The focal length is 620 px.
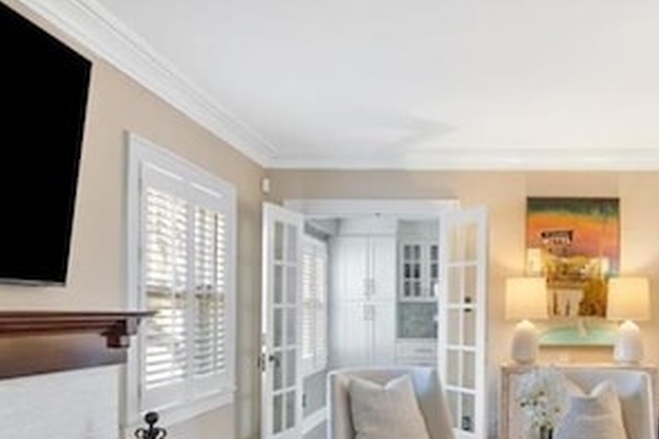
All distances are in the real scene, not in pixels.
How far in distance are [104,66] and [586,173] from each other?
3.41 metres

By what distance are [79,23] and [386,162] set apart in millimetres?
2625

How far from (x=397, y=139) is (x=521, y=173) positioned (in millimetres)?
1062

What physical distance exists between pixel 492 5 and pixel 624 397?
2.03 m

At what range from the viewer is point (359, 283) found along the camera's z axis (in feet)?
24.0

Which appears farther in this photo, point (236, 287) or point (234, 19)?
point (236, 287)

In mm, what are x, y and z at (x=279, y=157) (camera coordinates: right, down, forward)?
(-352, -481, 5423)

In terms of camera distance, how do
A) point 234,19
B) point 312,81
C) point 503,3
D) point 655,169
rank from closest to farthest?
point 503,3 → point 234,19 → point 312,81 → point 655,169

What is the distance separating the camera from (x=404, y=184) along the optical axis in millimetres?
5167

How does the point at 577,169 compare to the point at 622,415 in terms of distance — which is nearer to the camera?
the point at 622,415

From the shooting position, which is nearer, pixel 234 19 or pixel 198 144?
pixel 234 19

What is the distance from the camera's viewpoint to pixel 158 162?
376 centimetres

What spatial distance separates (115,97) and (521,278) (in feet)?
9.69

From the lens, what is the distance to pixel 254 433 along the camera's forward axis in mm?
4909

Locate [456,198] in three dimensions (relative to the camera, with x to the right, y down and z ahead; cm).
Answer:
(106, -17, 504)

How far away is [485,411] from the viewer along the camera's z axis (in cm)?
439

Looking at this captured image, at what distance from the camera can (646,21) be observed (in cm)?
260

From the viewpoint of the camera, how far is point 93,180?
10.6 ft

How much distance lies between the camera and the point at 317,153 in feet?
17.4

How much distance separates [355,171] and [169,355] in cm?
225

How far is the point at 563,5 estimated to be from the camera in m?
2.55

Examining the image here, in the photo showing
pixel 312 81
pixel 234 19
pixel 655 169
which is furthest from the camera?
pixel 655 169

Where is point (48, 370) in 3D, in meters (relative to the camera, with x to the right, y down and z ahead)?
(-0.96, 0.56, 2.44)
